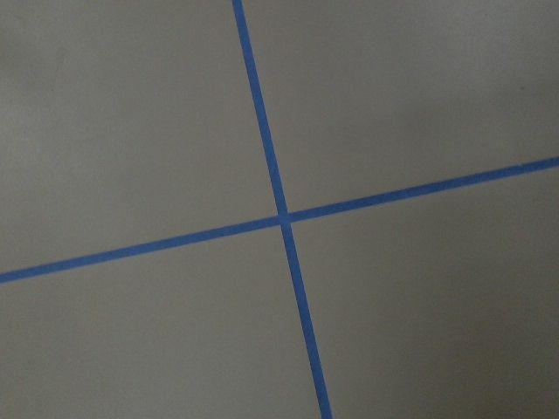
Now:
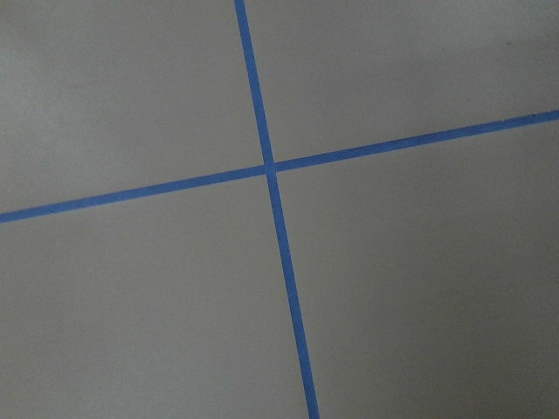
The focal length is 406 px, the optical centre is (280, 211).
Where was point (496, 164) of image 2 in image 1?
[514, 209]
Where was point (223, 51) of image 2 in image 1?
[233, 102]
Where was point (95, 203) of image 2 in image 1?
[107, 259]
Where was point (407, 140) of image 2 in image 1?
[422, 187]
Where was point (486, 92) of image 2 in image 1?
[501, 136]
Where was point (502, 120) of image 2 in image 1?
[518, 164]
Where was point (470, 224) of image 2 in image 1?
[490, 272]
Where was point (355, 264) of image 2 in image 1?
[374, 315]
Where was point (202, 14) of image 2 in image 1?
[211, 65]
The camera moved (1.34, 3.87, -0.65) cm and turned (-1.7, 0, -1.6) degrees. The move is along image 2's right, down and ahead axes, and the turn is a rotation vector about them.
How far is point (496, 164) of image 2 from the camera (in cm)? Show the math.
In image 1: (514, 209)
Lens distortion: small
Without the rotation = (514, 209) rotated by (1.7, 0, 1.6) degrees = (514, 203)
Parallax in y = 203 - 164 = 39 px
Pixels from centre = 203 - 211 = -8 px
Depth = (focal length * move down - pixels from centre * move ahead) / parallax = (406 * 3.87 - (-8) * (-0.65)) / 39 = (1571.22 - 5.2) / 39 = 1566.02 / 39 = 40.2 cm
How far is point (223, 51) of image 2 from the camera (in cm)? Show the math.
In image 1: (233, 102)
Lens distortion: small
Without the rotation = (233, 102) rotated by (1.7, 0, 1.6) degrees = (236, 88)
Parallax in y = 88 - 51 = 37 px
Pixels from centre = 88 - 211 = -123 px
Depth = (focal length * move down - pixels from centre * move ahead) / parallax = (406 * 3.87 - (-123) * (-0.65)) / 37 = (1571.22 - 79.95) / 37 = 1491.27 / 37 = 40.3 cm
